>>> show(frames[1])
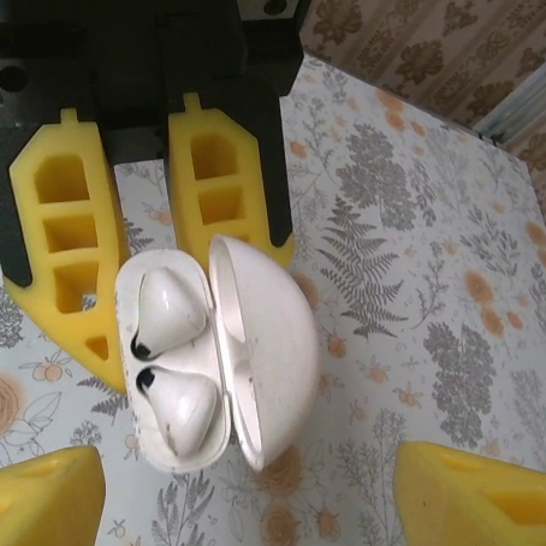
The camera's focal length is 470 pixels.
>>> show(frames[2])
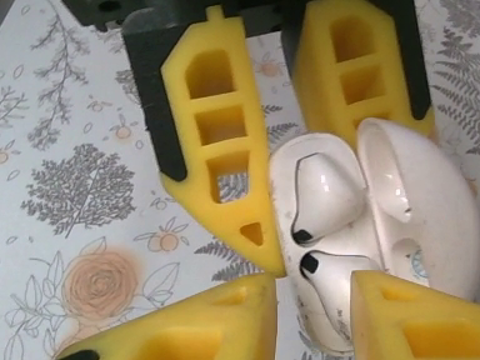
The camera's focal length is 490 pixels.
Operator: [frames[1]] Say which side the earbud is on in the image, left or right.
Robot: left
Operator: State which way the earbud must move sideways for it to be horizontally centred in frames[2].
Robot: left
